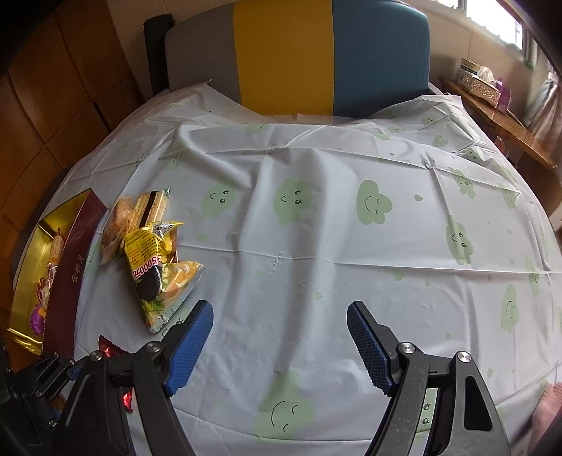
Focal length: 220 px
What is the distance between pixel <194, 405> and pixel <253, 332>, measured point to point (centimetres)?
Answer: About 9.0 cm
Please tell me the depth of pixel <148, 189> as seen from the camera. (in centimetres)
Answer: About 28.5 cm
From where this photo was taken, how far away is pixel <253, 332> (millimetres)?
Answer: About 174 mm
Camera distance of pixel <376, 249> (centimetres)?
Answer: About 20.3 cm
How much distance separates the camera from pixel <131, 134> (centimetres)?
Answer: About 42.7 cm
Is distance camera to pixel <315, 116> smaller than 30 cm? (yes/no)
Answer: No
